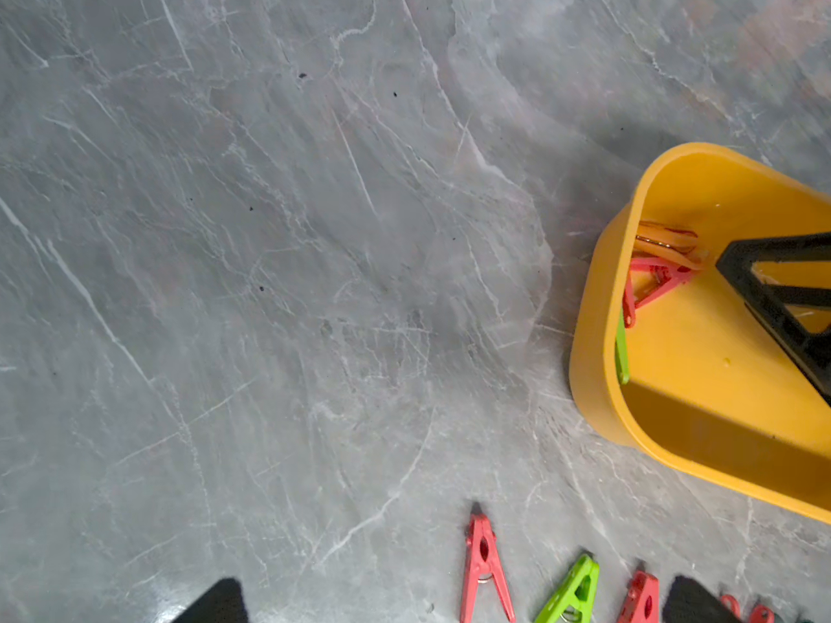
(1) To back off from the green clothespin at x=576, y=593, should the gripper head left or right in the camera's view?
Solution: left
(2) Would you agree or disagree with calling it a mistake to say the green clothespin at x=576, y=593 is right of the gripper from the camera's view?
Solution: disagree
